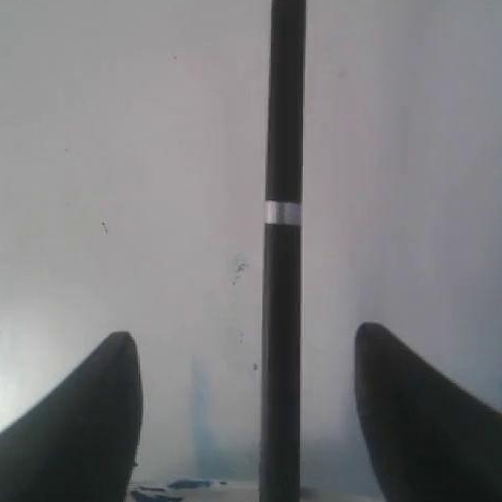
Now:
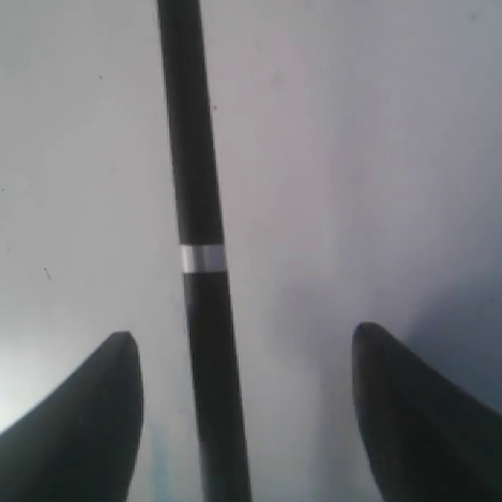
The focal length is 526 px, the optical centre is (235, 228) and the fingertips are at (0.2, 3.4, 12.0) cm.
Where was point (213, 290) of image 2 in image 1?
[288, 240]
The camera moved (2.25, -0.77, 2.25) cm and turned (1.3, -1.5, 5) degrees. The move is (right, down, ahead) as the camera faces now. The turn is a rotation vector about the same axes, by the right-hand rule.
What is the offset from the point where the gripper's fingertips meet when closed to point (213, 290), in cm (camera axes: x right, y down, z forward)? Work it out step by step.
Same point in image 1: (288, 240)
Lens distortion: small
Corrected for the turn = (288, 240) rotated by (-1.3, 1.5, -5) degrees = (303, 247)
Disparity in x = 303 - 213 = 90 px
Pixels from centre = 303 - 235 = 68 px
Depth = (focal length * move right - pixels from centre * move ahead) / disparity = (526 * 2.25 - 68 * 2.25) / 90 = (1183.5 - 153) / 90 = 1030.5 / 90 = 11.4 cm
Right of the camera = (x - centre x) * depth / focal length = (213 - 235) * 11.4 / 526 = -0.5 cm
Down from the camera = (y - centre y) * depth / focal length = (290 - 228) * 11.4 / 526 = 1.3 cm
From the fingertips = (right, down, depth) - fingertips = (-0.5, 1.3, 11.4) - (0.2, 3.4, 12.0) = (-0.7, -2.1, -0.6) cm
If I closed now, would that point be between the fingertips? no
